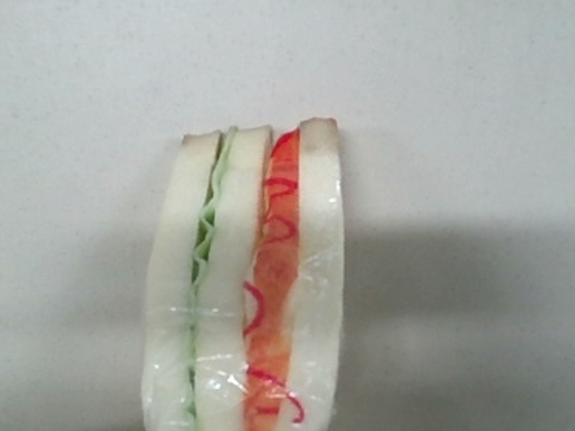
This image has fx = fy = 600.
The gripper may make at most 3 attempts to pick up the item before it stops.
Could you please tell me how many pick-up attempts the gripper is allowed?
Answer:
The gripper is allowed at most 3 attempts.
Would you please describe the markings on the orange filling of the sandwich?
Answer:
The orange filling has curved, squiggly lines in a pinkish red.
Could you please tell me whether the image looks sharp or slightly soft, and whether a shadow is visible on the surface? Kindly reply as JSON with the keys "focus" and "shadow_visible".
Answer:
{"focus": "slightly soft", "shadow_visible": true}
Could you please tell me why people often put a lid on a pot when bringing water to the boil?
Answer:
A lid traps heat and steam, so the water boils sooner.
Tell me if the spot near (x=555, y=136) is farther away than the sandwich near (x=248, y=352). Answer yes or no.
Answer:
Yes
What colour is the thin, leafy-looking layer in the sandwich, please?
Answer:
Light green
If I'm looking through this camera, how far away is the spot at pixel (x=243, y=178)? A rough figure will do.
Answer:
16 cm
